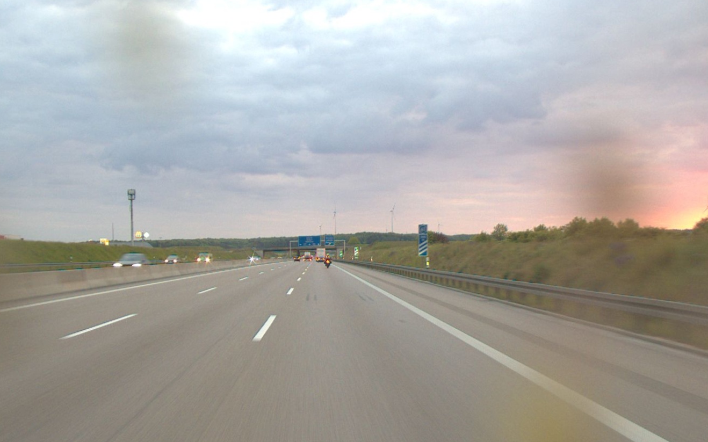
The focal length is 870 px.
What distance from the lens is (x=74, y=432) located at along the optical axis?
23.7 ft

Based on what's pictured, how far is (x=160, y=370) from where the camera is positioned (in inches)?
437

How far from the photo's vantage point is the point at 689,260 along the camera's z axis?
23.4 m

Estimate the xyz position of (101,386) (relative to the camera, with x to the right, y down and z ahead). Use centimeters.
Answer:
(-285, 178, 969)

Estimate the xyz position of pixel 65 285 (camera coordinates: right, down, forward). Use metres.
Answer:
(-10.84, 2.32, 32.27)

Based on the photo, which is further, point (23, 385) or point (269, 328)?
point (269, 328)

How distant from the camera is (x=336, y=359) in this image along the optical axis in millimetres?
12423

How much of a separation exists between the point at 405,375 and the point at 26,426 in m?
4.85

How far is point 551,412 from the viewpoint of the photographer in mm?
8344

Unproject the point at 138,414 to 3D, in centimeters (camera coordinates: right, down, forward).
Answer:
(-202, 173, 803)

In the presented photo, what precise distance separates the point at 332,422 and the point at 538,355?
20.1 feet

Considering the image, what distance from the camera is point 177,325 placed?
58.8 ft

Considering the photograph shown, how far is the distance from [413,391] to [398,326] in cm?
857

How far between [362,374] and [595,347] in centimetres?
521

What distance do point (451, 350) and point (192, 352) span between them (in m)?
4.02

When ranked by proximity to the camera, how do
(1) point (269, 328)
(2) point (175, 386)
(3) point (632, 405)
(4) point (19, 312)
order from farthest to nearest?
(4) point (19, 312)
(1) point (269, 328)
(2) point (175, 386)
(3) point (632, 405)

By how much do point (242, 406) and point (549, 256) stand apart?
3002cm

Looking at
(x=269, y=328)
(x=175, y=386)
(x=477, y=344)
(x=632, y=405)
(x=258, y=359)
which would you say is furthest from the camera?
(x=269, y=328)

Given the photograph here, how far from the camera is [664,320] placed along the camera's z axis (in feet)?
54.9

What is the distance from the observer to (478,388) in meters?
9.87

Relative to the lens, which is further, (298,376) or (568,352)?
(568,352)

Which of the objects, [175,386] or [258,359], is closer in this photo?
[175,386]

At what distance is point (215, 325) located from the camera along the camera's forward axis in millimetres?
18049
